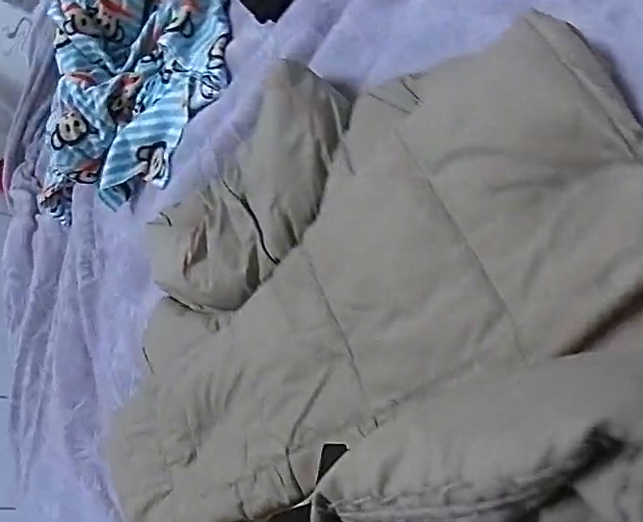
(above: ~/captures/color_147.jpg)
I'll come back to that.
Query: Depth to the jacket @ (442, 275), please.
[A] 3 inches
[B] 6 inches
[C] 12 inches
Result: [C]
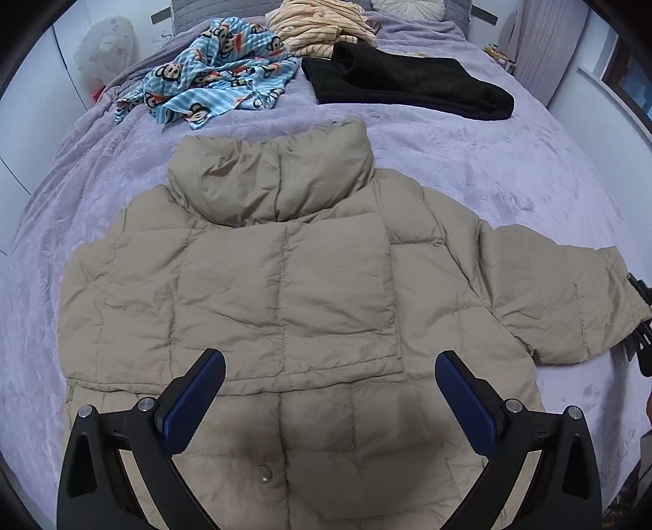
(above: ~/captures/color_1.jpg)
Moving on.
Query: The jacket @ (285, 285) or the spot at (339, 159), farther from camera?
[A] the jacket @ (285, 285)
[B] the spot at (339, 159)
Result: [B]
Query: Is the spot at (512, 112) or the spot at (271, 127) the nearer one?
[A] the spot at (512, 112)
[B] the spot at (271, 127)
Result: [B]
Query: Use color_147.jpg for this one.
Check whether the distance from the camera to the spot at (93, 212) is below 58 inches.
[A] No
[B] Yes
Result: [B]
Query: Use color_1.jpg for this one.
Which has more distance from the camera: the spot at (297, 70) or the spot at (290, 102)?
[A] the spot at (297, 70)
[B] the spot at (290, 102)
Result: [A]
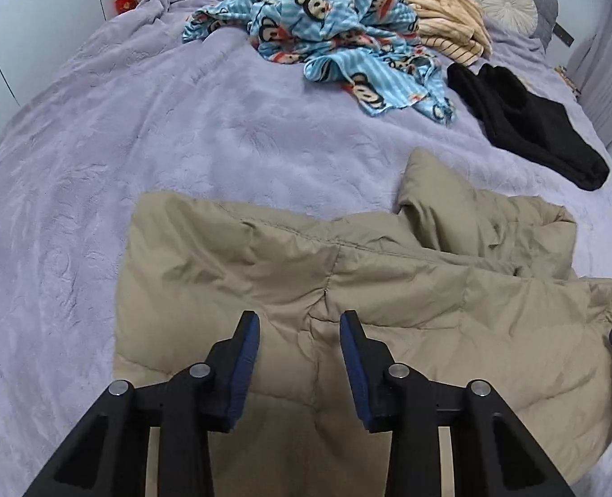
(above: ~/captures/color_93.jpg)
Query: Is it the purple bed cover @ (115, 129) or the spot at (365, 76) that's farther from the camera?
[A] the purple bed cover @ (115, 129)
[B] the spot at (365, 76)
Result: [B]
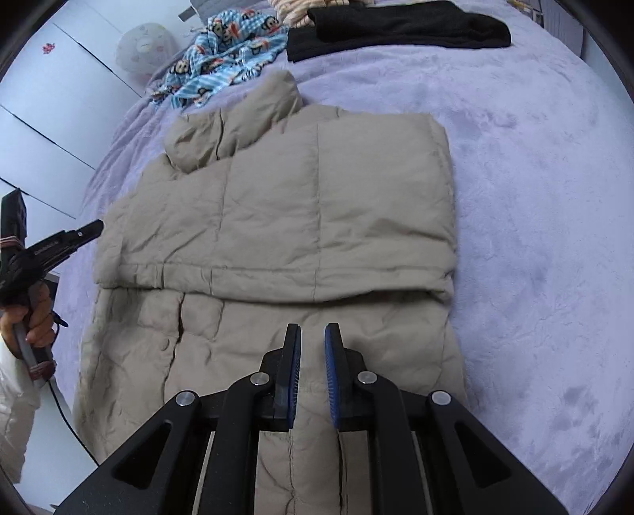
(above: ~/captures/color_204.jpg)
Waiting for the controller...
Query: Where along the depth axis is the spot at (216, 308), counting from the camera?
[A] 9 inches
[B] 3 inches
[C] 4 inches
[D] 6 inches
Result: [A]
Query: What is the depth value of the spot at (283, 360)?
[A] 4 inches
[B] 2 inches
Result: [A]
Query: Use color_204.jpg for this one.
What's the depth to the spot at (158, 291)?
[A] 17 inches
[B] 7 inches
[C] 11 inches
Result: [C]
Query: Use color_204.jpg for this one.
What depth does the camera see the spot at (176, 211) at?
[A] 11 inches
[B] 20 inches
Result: [A]
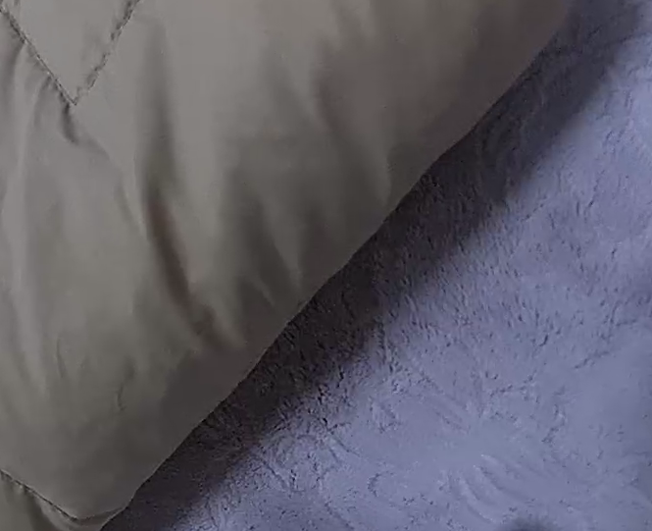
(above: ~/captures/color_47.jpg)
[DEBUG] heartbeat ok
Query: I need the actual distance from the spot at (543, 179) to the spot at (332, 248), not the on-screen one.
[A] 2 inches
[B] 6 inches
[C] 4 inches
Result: [A]
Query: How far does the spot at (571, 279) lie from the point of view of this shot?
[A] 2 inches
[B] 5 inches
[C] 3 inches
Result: [B]
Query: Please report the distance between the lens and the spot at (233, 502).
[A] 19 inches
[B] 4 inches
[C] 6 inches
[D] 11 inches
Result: [C]
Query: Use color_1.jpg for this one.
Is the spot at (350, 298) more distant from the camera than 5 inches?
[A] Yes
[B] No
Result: [A]
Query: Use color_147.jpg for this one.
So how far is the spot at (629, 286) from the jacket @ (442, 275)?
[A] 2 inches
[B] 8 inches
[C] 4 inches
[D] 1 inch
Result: [C]
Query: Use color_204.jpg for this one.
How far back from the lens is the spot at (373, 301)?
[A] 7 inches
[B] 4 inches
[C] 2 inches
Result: [A]
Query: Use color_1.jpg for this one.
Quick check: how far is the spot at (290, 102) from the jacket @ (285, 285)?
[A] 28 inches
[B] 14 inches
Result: [B]
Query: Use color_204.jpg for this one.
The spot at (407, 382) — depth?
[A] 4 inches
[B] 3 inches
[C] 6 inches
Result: [C]
